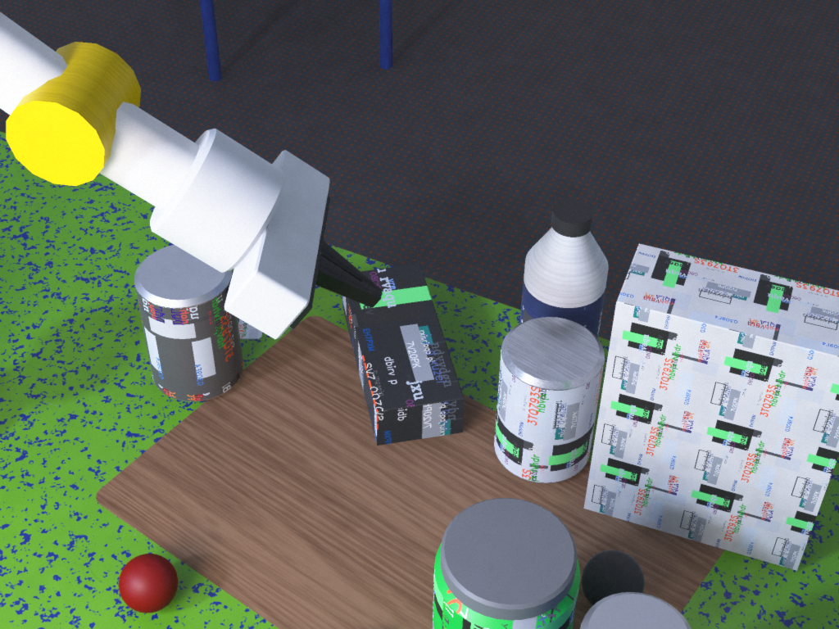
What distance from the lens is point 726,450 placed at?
84.2cm

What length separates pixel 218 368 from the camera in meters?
0.99

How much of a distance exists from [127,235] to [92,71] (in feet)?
1.49

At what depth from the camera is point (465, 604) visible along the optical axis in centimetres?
74.1

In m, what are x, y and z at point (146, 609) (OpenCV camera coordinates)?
(-0.184, 0.198, 0.846)

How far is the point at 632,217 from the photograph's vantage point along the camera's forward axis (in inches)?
95.82

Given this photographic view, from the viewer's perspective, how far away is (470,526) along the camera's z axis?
0.77m

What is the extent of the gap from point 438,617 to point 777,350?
0.870 ft

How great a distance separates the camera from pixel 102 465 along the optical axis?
3.151 feet

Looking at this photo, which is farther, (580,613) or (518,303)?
(518,303)

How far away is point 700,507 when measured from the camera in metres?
0.89

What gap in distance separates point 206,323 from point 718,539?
409 millimetres

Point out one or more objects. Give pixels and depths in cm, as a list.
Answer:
- box (718, 405): 81.8 cm
- ball (148, 583): 84.0 cm

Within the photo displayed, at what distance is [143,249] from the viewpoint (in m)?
1.15

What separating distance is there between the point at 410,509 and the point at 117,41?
7.260ft

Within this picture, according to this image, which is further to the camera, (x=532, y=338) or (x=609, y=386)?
(x=532, y=338)

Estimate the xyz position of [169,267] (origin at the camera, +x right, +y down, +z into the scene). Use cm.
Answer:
(-19.1, -3.6, 96.2)

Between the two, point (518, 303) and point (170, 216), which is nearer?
point (170, 216)
